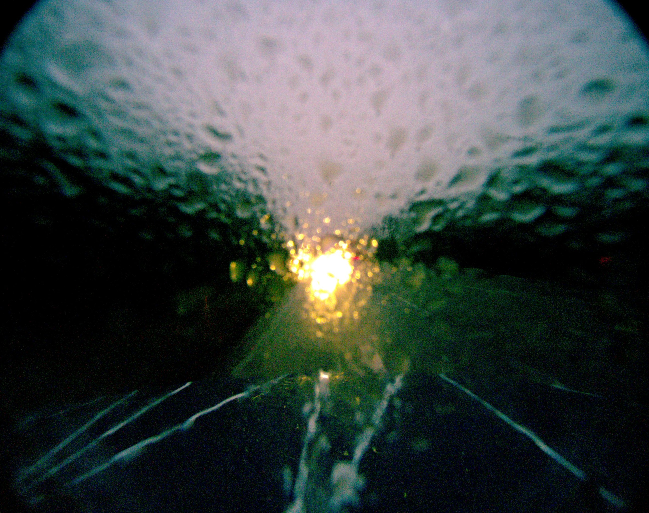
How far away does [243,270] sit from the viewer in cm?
1821

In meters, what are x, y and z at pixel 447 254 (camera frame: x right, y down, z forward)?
(14.97, -0.54, 28.11)

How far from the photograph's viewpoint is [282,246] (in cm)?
3972

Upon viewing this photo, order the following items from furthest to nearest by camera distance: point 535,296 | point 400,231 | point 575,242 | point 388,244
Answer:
1. point 400,231
2. point 388,244
3. point 575,242
4. point 535,296

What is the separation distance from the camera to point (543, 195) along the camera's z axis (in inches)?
930

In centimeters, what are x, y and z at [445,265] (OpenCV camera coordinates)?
(1406, 74, 2672)

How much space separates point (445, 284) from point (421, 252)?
24.9 m

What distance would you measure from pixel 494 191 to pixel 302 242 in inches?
1237

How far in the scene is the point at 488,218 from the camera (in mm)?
26498

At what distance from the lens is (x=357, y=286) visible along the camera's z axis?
11.8 metres

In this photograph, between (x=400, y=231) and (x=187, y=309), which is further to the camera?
(x=400, y=231)

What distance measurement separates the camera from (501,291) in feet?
29.8

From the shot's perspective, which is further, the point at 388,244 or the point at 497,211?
the point at 388,244

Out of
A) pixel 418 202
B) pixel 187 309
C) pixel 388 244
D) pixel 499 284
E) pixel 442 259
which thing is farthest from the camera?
pixel 418 202

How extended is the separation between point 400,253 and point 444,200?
12573mm

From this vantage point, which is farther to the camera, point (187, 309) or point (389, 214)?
point (389, 214)

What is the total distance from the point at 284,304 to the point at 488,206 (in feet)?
108

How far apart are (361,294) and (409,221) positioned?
184 ft

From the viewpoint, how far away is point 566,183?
22.8 m

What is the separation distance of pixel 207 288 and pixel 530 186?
3027cm

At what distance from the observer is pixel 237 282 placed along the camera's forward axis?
1557cm

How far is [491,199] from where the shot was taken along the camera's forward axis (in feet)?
83.0

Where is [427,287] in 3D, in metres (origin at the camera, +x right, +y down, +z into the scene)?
(4.79, 1.33, 10.73)
